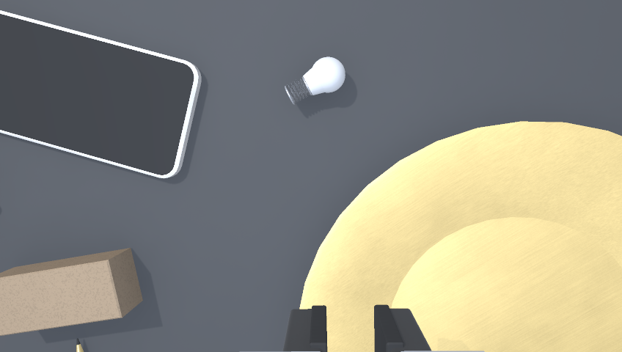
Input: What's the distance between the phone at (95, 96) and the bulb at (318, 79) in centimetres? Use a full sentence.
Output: The phone at (95, 96) and the bulb at (318, 79) sit about 13.2 cm from each other.
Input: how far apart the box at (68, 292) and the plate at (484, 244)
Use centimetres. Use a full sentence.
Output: The estimated distance from the plate at (484, 244) to the box at (68, 292) is 24.2 cm.
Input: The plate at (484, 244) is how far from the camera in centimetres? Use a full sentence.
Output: Seen from the camera, the plate at (484, 244) lies at a depth of 21.9 cm.
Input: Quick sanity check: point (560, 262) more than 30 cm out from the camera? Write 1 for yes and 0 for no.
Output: 0
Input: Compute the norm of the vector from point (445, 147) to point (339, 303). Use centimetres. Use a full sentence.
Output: The distance of point (445, 147) from point (339, 303) is about 10.7 cm.
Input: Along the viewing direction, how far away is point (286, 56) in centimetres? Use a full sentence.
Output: Point (286, 56) sits 22.0 cm from the camera.
